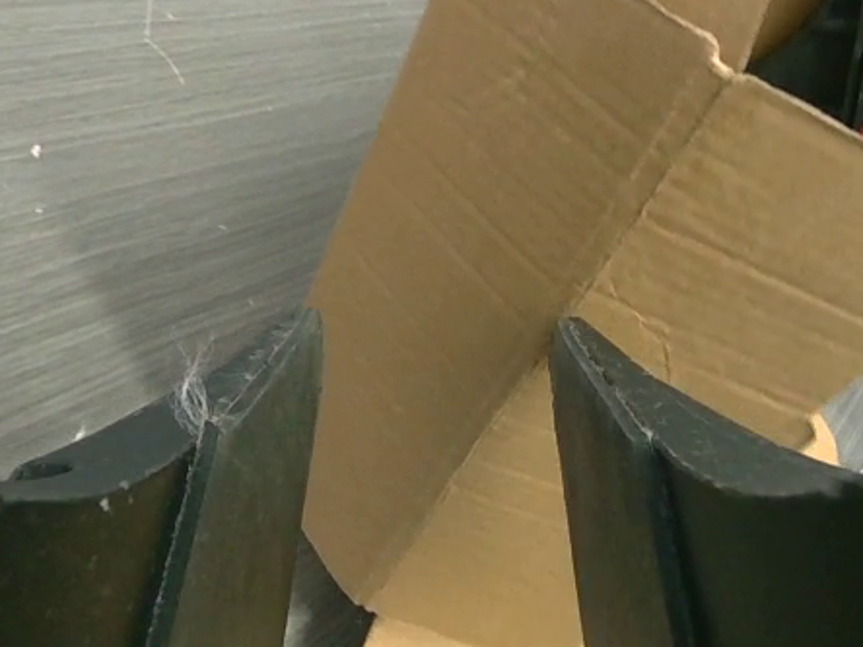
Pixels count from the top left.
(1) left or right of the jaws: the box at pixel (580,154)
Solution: I'm going with right.
